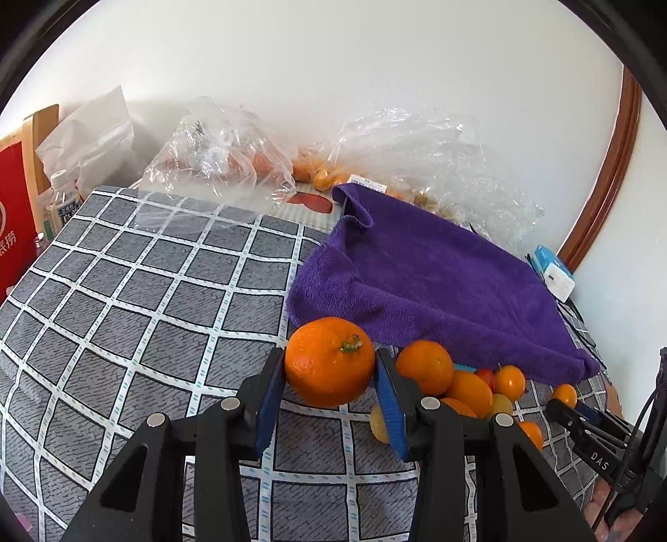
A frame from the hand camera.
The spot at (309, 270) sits 155 mm from the camera.
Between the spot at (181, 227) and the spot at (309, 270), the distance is 132 mm.
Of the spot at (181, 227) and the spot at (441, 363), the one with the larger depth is the spot at (181, 227).
